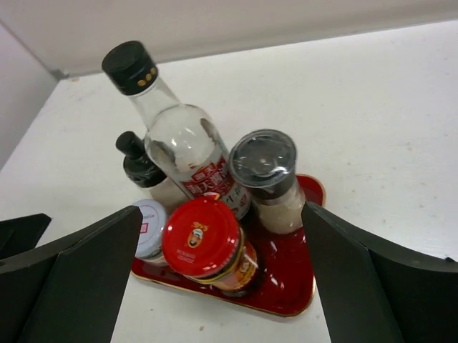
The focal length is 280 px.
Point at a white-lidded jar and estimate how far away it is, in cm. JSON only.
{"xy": [148, 251], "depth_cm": 28.5}
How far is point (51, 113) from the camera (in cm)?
65.6
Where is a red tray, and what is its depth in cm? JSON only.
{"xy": [283, 294], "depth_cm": 30.8}
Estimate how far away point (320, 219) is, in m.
0.120
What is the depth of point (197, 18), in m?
0.559
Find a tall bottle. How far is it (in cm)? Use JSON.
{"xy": [183, 143], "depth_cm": 23.1}
